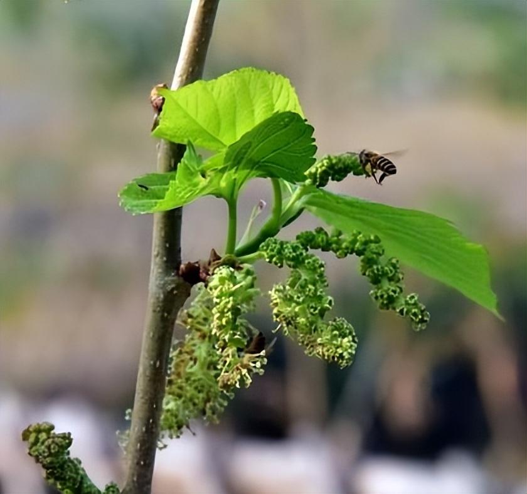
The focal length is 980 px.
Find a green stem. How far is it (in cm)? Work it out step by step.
Position in the image: (267, 225)
Endpoints: (244, 255), (279, 180)
Size in the image = sqrt((279 - 244)**2 + (255 - 180)**2) = 83 px
True size ~ 2.3 cm
Distance from the camera = focal length * true size / size in the image = 980 * 2.3 / 83 = 27.2 cm
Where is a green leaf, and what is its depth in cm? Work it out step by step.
Position in the image: (413, 242)
Endpoints: (314, 191), (494, 294)
Size in the image = sqrt((494 - 314)**2 + (294 - 191)**2) = 207 px
True size ~ 5.9 cm
Distance from the camera = focal length * true size / size in the image = 980 * 5.9 / 207 = 27.9 cm
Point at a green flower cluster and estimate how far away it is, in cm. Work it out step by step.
Position in the image: (212, 350)
Endpoints: (178, 436), (243, 265)
Size in the image = sqrt((243 - 178)**2 + (436 - 265)**2) = 183 px
True size ~ 5.3 cm
Distance from the camera = focal length * true size / size in the image = 980 * 5.3 / 183 = 28.4 cm
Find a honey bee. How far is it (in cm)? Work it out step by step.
Position in the image: (377, 163)
Endpoints: (359, 160), (396, 168)
Size in the image = sqrt((396 - 359)**2 + (168 - 160)**2) = 38 px
True size ~ 1.1 cm
Distance from the camera = focal length * true size / size in the image = 980 * 1.1 / 38 = 28.4 cm
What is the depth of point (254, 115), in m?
0.257
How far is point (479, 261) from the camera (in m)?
0.276
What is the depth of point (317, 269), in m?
0.243
